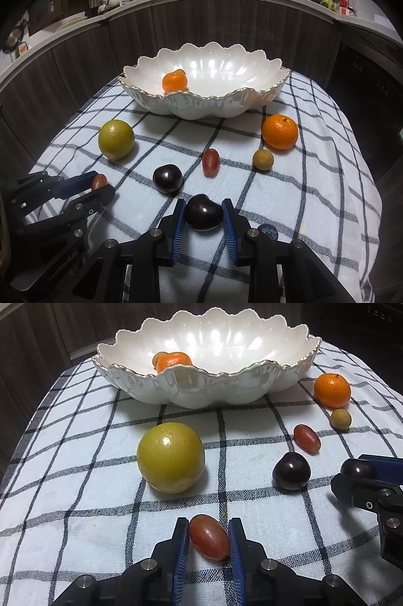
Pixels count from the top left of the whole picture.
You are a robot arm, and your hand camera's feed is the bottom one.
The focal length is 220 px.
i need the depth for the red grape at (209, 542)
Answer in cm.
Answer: approx. 11.1 cm
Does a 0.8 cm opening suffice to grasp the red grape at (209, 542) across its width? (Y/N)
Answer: N
